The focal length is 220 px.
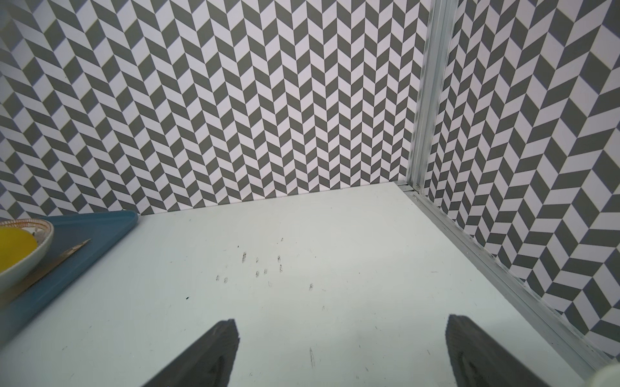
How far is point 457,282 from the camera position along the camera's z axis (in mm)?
260

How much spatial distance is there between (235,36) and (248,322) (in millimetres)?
393

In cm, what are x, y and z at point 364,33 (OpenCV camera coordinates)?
(9.0, -27.1, 38.7)

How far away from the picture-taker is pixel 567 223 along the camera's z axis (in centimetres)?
25.4

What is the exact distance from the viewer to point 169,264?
1.008 ft

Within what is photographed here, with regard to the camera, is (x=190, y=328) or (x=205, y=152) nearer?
(x=190, y=328)

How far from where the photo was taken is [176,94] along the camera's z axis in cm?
37.2

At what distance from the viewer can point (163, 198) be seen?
1.480 feet

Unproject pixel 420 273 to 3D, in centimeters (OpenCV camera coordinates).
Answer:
(13.5, 9.1, 27.4)

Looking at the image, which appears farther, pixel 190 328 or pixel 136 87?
pixel 136 87

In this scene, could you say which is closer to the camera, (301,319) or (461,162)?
(301,319)

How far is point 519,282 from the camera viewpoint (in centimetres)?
30.9

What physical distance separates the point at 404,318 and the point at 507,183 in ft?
0.820

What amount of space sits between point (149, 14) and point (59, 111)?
0.214 meters

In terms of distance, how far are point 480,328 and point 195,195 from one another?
495 millimetres

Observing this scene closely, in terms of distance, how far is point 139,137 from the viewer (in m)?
0.393

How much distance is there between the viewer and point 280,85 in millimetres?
396

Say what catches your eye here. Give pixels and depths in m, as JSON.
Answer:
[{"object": "dark blue tray", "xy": [84, 254], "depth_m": 0.327}]
